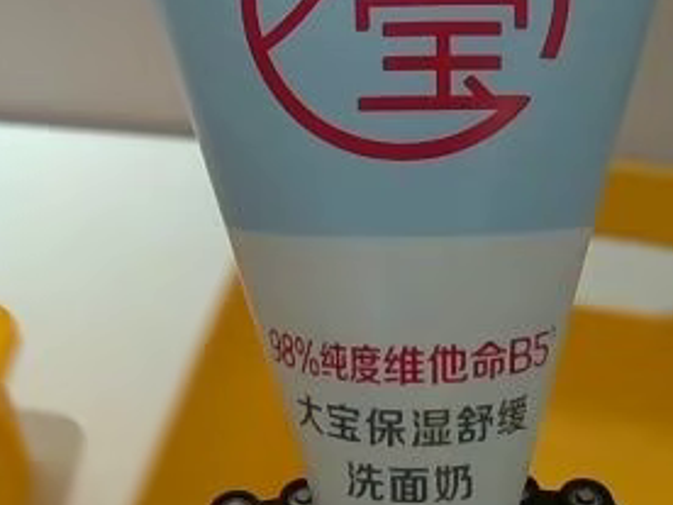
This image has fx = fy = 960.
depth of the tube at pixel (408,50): 0.091 meters
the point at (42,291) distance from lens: 0.425 meters
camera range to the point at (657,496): 0.349 meters
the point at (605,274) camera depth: 0.428 meters
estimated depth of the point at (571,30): 0.091 meters
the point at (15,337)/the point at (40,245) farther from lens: The point at (40,245)
